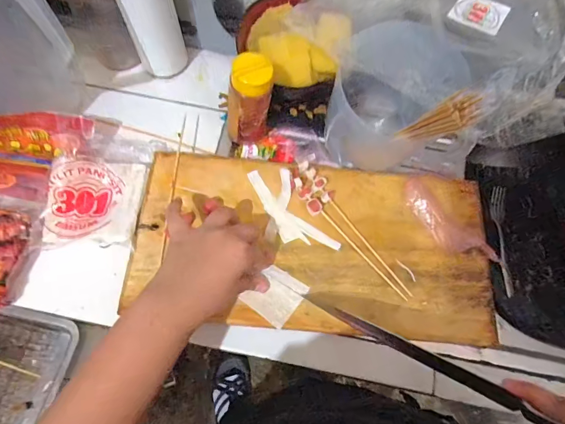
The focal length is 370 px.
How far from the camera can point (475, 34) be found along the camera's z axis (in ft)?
1.115

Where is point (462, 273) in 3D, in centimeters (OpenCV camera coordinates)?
(20.0, 6.8, 40.5)

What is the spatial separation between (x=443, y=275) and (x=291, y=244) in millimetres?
170

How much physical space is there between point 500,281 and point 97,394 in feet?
1.781

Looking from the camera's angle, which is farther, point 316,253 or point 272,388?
point 316,253

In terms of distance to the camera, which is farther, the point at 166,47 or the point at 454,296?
the point at 166,47

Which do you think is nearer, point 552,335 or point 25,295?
point 552,335

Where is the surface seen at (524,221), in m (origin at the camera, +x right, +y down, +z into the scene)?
(0.378, 0.014, 0.573)

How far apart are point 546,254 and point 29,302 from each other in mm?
820

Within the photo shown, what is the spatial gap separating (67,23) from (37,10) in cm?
14.0

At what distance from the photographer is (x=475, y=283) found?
0.401 metres

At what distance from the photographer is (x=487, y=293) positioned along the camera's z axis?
39.9cm

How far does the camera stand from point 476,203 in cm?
44.0

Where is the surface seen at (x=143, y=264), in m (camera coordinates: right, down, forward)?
(-0.148, 0.056, 0.390)

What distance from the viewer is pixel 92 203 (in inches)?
16.46

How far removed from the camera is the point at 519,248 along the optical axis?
564 millimetres

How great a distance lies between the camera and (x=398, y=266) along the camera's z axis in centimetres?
40.6

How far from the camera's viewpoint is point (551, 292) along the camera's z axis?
543 mm

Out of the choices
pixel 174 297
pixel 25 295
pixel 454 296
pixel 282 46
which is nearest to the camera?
pixel 174 297

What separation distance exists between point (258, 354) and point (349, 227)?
0.557 ft

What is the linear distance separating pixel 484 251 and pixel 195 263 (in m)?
0.319

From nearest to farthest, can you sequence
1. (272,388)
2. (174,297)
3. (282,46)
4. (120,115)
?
(174,297) → (272,388) → (282,46) → (120,115)

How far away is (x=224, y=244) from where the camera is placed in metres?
0.330
